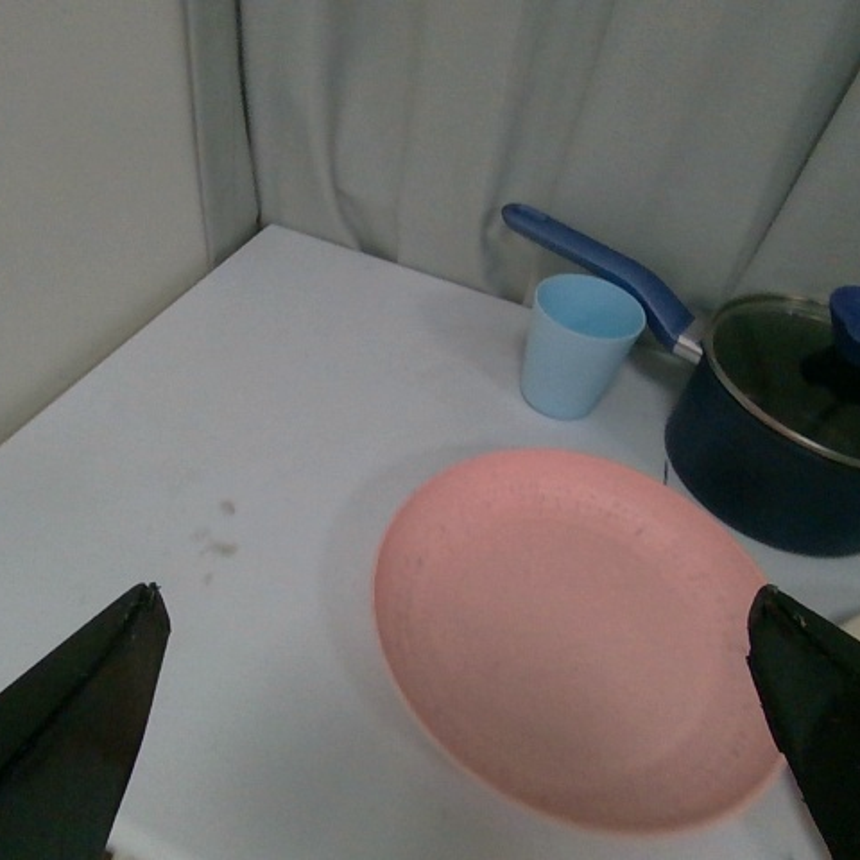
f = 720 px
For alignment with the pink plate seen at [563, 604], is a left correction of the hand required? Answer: nope
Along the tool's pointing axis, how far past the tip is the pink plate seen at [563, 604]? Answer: 23.0 cm
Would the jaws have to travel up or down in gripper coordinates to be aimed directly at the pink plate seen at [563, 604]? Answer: down
